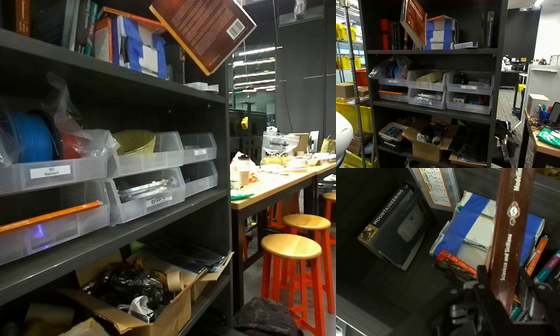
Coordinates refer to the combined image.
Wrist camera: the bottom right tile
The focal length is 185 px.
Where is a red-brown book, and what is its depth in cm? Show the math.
Position in the image: (511, 228)
Edges: (493, 237), (523, 242)
Apparent size = sqrt((523 - 493)^2 + (242 - 237)^2) = 30 px
Real size ≈ 2.5 cm
Distance = focal length * real size / apparent size = 185 * 2.5 / 30 = 15.4 cm
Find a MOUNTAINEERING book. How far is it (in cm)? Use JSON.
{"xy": [393, 224], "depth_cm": 53.7}
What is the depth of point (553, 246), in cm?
49.8
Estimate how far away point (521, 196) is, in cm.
14.4
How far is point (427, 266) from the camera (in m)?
0.65
